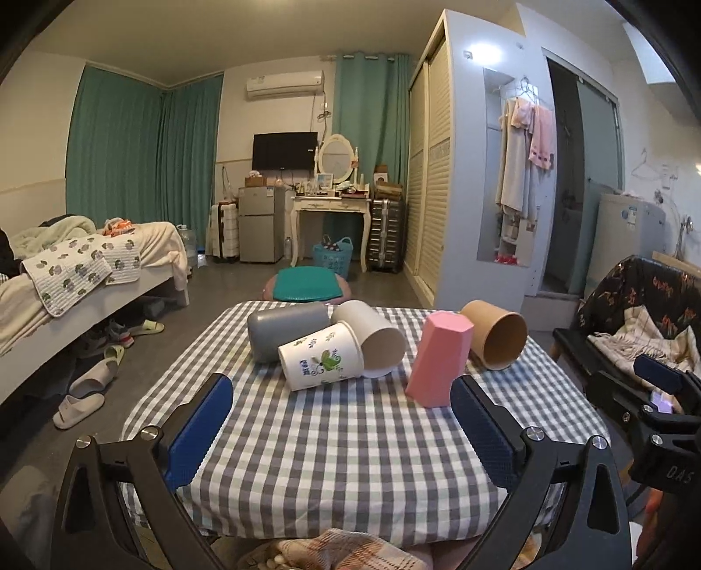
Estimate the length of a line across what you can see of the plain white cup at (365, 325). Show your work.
Real size ≈ 10.7 cm
Edges: (350, 301), (393, 366)
Apparent size = √((393 - 350)² + (366 - 301)²) = 78 px
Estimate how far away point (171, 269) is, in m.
1.473
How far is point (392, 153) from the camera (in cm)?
255.9
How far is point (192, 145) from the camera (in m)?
2.718
